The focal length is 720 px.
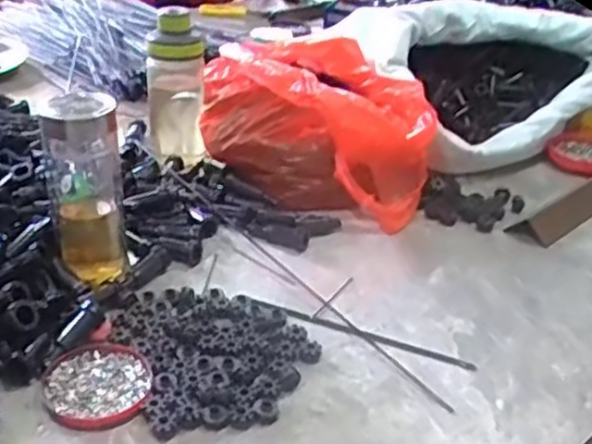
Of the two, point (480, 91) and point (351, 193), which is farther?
point (480, 91)

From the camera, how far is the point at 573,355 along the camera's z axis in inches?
24.36

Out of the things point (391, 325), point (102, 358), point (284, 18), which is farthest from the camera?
point (284, 18)

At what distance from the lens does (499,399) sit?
56.6 cm

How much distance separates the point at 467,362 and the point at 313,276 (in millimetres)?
167

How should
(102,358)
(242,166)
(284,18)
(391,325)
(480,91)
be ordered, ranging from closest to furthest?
1. (102,358)
2. (391,325)
3. (242,166)
4. (480,91)
5. (284,18)

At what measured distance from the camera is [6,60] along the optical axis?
44.75 inches

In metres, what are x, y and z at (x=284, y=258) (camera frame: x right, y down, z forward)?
(-0.012, 0.037, 0.721)

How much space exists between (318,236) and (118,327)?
0.265 m

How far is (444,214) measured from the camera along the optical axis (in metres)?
0.808

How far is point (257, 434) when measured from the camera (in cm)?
51.8

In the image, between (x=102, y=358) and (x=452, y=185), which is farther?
(x=452, y=185)

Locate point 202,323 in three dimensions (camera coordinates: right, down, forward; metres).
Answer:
(-0.080, 0.086, 0.606)

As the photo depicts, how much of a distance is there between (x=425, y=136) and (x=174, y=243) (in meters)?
0.308

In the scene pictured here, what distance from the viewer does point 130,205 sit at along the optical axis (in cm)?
72.4

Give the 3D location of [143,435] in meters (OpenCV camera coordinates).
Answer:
(-0.109, 0.152, 0.507)

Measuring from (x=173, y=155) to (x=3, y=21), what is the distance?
0.705 m

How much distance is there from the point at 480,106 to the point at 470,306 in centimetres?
39.3

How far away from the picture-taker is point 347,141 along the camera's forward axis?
772 millimetres

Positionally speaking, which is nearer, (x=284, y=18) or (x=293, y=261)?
(x=293, y=261)

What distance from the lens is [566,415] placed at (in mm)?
563

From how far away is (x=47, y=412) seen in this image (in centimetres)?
51.6

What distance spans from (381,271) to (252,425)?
243 mm
